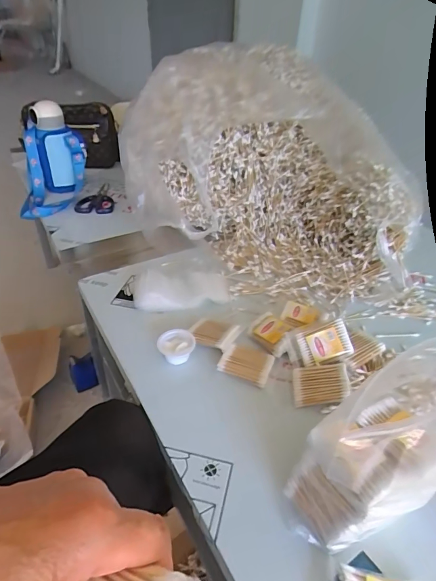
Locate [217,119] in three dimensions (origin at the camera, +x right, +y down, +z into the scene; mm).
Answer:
(-1, -332, 745)

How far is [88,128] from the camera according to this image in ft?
3.497

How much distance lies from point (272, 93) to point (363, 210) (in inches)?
11.82

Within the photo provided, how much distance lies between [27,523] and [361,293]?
2.065 ft

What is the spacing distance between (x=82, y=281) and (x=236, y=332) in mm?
317

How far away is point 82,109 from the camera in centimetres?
103.6

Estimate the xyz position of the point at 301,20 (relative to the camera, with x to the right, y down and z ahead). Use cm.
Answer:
(34.0, -109.7, 155.9)

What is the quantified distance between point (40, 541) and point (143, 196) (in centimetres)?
69.9

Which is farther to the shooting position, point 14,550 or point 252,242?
point 252,242

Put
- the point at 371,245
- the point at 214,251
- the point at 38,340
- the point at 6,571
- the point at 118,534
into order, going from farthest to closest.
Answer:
the point at 38,340 → the point at 214,251 → the point at 371,245 → the point at 118,534 → the point at 6,571

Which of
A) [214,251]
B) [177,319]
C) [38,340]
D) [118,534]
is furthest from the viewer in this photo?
[38,340]

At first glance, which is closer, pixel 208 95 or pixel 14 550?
pixel 14 550

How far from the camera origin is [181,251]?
79.5 cm

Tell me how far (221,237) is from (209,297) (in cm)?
21.0

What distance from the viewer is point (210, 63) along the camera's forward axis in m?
0.748

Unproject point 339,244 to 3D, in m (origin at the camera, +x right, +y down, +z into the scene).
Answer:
(0.238, -0.091, 0.751)

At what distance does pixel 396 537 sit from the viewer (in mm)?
393

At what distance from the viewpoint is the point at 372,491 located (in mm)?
303

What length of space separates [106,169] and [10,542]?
1112 millimetres

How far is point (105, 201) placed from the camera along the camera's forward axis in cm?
95.6

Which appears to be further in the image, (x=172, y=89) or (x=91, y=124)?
(x=91, y=124)

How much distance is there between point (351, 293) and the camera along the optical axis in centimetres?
68.1

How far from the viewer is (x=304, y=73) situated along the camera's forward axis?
2.588ft
